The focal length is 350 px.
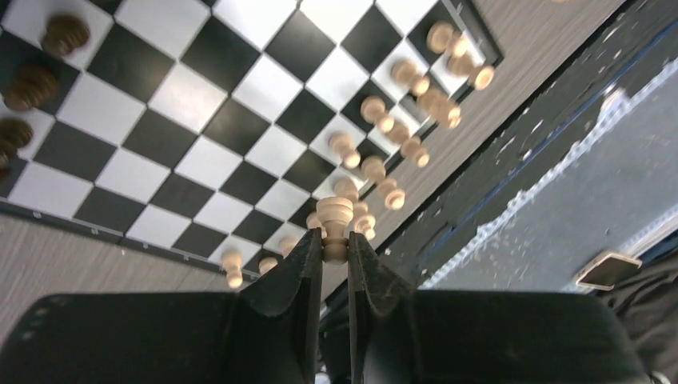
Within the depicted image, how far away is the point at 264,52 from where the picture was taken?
0.640 feet

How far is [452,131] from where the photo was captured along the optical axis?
12.00 inches

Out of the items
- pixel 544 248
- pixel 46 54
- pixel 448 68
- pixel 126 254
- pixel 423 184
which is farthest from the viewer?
pixel 544 248

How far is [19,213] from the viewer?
20.6 cm

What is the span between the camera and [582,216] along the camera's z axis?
484mm

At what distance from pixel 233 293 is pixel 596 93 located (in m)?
0.412

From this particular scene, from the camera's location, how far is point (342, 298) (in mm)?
411

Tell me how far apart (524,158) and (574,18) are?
0.444ft

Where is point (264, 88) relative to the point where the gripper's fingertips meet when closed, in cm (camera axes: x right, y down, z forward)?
(-4.2, -8.1, 5.9)

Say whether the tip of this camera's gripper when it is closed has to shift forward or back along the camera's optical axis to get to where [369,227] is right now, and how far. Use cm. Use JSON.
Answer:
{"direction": "forward", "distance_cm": 9.4}

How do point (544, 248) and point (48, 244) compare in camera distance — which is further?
point (544, 248)

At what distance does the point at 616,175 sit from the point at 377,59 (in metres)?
0.409

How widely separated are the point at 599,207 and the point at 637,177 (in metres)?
0.061

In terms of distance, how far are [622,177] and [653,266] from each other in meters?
0.564

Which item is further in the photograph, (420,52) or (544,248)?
(544,248)

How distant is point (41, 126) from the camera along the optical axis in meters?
0.181

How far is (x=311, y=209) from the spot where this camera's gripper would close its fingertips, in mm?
135

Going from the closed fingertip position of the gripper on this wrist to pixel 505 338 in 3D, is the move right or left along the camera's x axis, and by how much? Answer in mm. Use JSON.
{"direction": "right", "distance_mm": 18}

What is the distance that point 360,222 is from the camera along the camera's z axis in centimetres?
24.4

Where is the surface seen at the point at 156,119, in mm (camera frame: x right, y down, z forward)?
(-105, -42, 198)

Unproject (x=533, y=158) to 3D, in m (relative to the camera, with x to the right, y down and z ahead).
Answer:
(0.206, -0.037, 0.363)

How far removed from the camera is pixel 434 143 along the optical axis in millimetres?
307

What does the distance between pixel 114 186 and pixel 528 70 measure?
0.327 metres

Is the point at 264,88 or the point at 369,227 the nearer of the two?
the point at 264,88

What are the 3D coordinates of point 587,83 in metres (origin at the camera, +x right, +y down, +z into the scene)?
(0.235, -0.103, 0.324)

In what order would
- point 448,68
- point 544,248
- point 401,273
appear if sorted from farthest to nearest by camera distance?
point 544,248 > point 401,273 > point 448,68

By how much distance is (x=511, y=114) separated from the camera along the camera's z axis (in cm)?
31.8
